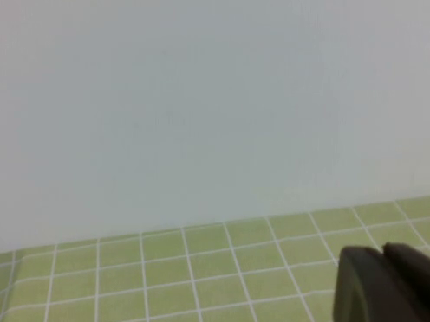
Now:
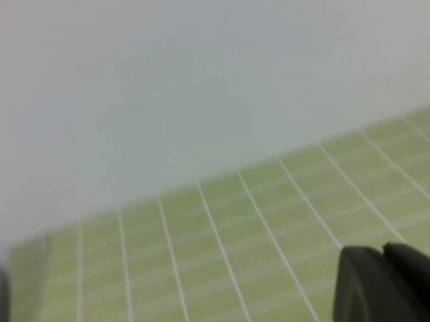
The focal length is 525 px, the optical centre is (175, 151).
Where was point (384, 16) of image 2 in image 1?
[397, 105]
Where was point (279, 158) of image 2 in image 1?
[267, 219]
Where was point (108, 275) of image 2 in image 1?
[76, 305]
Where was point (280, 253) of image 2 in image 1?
[255, 318]
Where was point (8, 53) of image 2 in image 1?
[27, 63]
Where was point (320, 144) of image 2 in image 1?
[310, 213]
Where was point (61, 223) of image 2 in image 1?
[38, 240]
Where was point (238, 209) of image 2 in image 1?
[219, 263]
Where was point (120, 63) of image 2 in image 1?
[134, 96]
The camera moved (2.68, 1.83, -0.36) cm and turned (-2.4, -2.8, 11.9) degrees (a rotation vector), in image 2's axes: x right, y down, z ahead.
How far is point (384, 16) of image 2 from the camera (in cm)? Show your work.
Match in image 1: (397, 105)
Lens distortion: small
Without the rotation = (397, 105) rotated by (2.4, 2.8, -11.9) degrees = (412, 33)
Parallax in x = 412 - 384 = 28 px
Pixels from centre = 412 - 175 = 237 px
Depth = (focal length × move right - pixels from centre × move ahead) / parallax = (525 × 2.68 - 237 × (-0.36)) / 28 = (1407 - (-85.32)) / 28 = 1492.32 / 28 = 53.3 cm
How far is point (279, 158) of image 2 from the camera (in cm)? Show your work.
Match in image 1: (267, 219)
Lens distortion: small
Without the rotation = (267, 219) rotated by (2.4, 2.8, -11.9) degrees = (303, 174)
Parallax in x = 303 - 279 = 24 px
Pixels from centre = 303 - 175 = 128 px
Depth = (focal length × move right - pixels from centre × move ahead) / parallax = (525 × 2.68 - 128 × (-0.36)) / 24 = (1407 - (-46.08)) / 24 = 1453.08 / 24 = 60.5 cm
